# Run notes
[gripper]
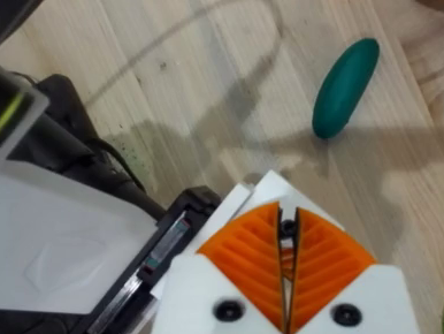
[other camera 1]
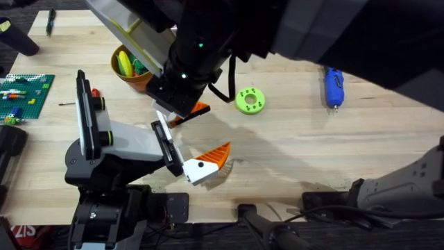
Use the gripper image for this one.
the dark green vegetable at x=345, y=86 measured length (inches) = 4
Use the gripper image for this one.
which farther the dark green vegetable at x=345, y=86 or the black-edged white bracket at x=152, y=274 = dark green vegetable
